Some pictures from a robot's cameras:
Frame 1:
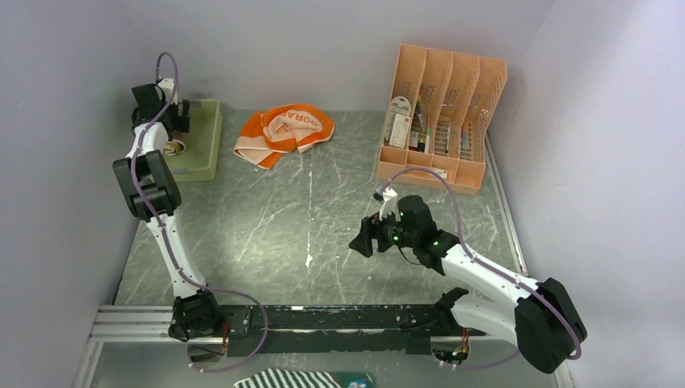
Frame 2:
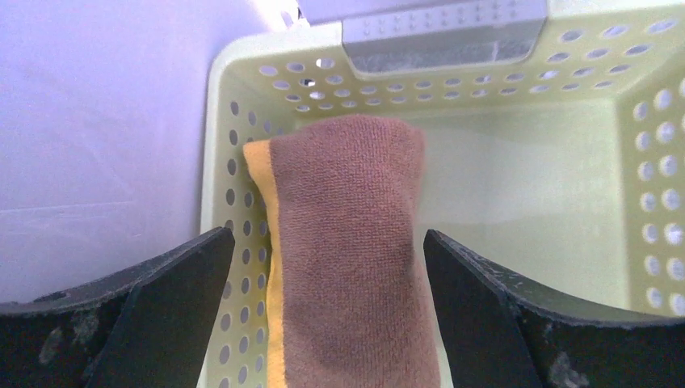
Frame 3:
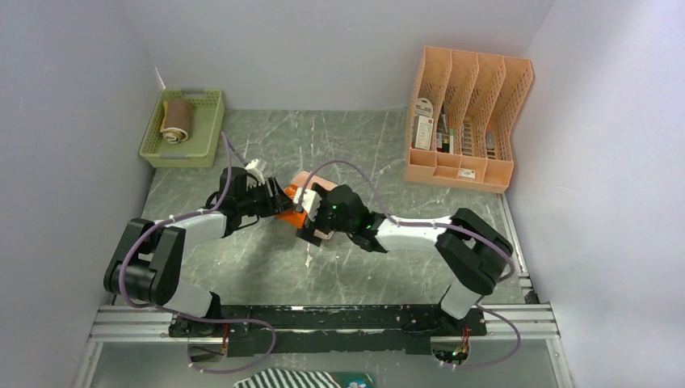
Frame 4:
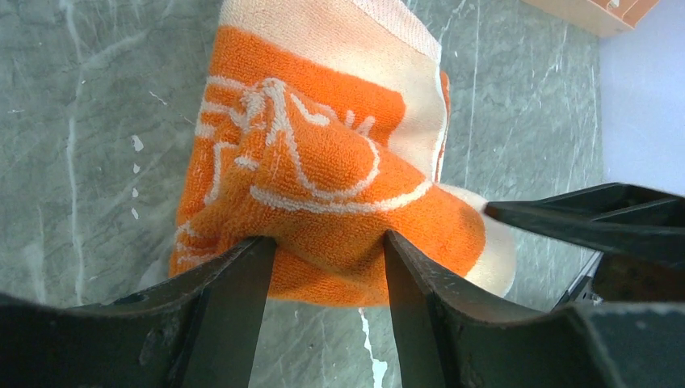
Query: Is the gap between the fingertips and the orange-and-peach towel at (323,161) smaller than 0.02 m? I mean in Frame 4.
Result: No.
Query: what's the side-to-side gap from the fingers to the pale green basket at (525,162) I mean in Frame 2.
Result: 0.109 m to the right.
